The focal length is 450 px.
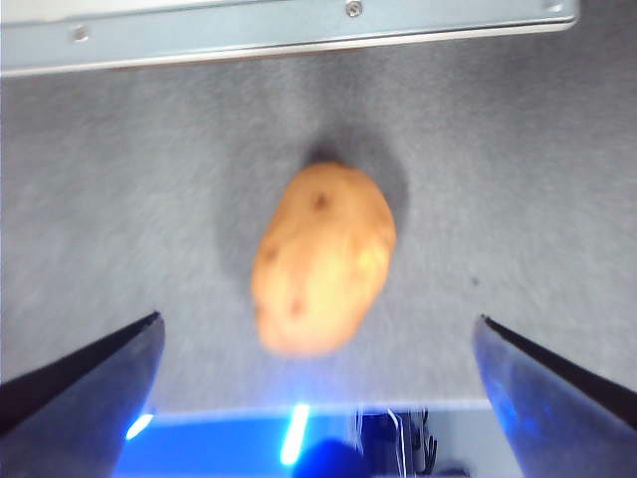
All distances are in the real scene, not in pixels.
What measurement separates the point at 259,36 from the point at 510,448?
0.178 meters

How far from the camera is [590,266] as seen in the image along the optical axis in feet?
0.767

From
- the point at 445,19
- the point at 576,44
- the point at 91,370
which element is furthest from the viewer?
the point at 576,44

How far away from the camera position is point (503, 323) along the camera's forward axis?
24.4cm

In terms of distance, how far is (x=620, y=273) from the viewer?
23.2 cm

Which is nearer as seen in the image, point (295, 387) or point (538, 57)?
point (538, 57)

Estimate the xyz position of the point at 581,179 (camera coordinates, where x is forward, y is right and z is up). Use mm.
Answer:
(227, 129, 29)

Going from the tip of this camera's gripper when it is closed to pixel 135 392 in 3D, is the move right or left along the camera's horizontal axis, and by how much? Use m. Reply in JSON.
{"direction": "left", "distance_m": 0.036}

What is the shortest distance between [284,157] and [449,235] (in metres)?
0.098

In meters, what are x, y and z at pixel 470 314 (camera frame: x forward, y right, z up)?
(0.245, 0.078, -0.042)

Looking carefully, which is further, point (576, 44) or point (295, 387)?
point (295, 387)

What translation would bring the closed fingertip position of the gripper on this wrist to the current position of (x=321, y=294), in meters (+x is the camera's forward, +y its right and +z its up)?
(0.063, -0.002, 0.001)

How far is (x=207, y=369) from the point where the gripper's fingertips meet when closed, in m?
0.045

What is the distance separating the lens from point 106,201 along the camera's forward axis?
10.12 inches

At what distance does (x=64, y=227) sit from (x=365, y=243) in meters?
0.182

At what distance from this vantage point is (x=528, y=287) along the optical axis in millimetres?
239

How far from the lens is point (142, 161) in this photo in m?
0.250

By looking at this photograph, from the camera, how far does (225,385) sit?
0.110 meters

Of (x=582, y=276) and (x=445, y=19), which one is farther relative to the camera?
(x=582, y=276)

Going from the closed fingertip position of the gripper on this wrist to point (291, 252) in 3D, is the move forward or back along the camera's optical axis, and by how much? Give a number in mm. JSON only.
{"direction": "forward", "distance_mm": 65}

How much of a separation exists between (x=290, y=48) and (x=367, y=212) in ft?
0.256

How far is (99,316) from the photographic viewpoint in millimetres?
270

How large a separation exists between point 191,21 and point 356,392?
20.9 centimetres

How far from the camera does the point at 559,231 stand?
0.233 metres

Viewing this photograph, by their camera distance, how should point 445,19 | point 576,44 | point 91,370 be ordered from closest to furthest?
point 91,370 → point 445,19 → point 576,44

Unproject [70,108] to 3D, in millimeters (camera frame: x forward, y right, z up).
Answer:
(249, -142, 72)

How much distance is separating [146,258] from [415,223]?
15.4cm
